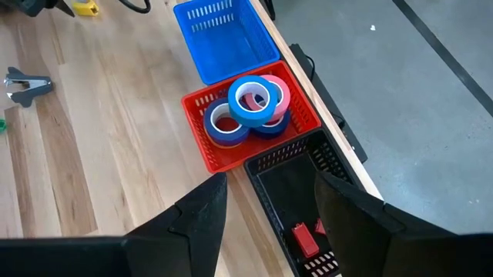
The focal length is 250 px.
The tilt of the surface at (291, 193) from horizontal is 1°.
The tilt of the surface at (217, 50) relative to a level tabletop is 1°.
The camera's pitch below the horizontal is 71°.
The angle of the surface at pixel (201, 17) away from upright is 9°.
